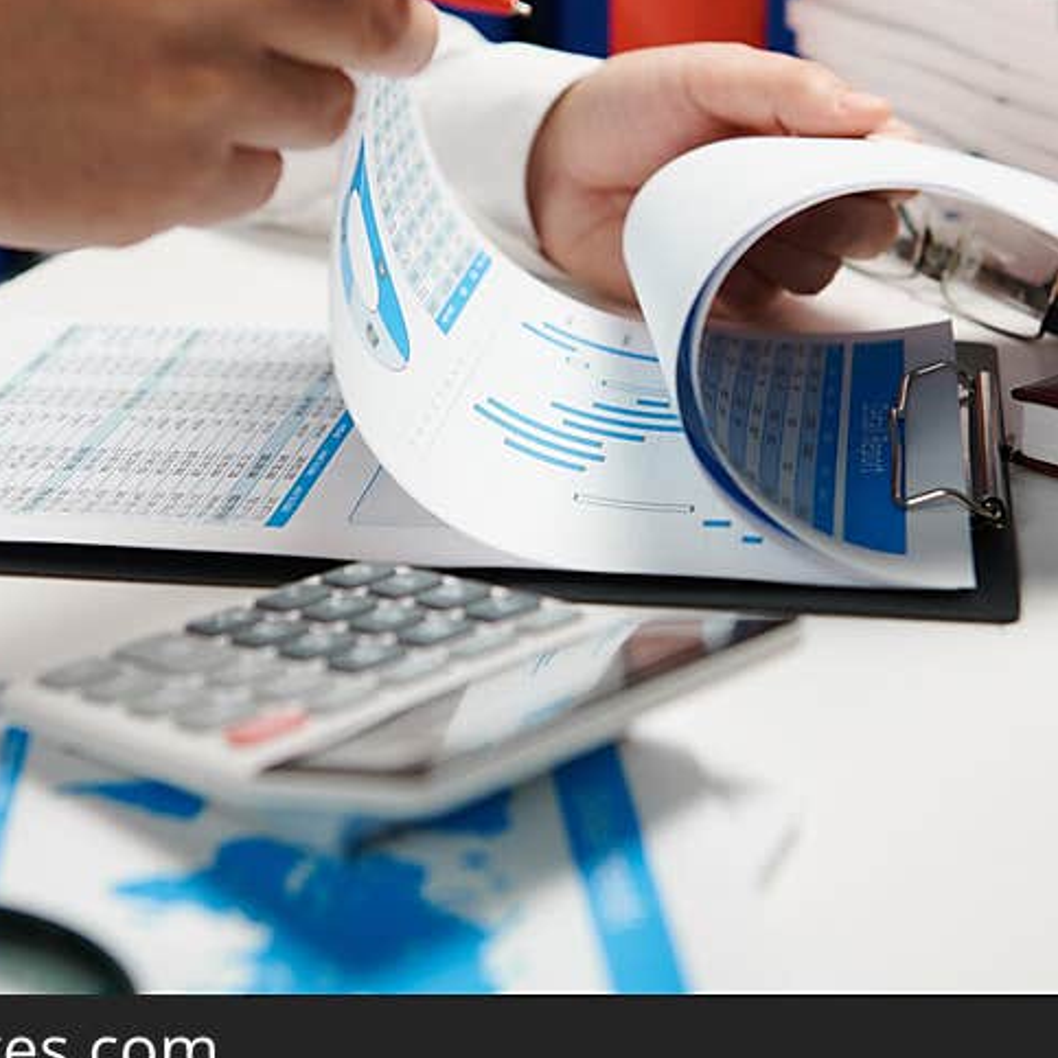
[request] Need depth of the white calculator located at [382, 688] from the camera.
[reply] 53.9 centimetres.
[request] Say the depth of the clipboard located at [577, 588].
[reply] 63.4 centimetres.
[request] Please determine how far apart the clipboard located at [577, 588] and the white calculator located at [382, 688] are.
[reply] 10.3 centimetres.
